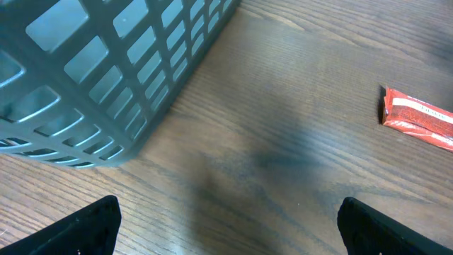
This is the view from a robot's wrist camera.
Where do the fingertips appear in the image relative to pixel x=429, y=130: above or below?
Below
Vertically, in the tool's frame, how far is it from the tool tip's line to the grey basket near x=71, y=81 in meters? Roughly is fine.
0.04 m up
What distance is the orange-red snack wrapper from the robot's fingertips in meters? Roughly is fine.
Approx. 0.25 m
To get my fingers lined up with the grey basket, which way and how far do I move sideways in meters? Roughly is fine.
0.07 m to the left
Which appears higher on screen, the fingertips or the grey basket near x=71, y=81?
The grey basket near x=71, y=81
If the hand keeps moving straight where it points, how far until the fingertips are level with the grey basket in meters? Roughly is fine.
Approx. 0.04 m
